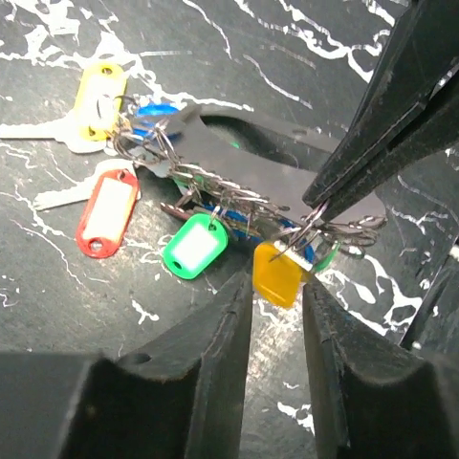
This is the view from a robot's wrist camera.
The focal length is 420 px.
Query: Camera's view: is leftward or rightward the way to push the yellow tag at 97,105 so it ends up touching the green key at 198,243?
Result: rightward
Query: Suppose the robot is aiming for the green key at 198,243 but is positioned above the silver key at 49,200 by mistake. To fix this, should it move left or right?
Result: right
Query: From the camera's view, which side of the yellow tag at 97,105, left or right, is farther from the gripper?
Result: left
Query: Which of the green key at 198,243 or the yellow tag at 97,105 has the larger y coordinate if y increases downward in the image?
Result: the green key
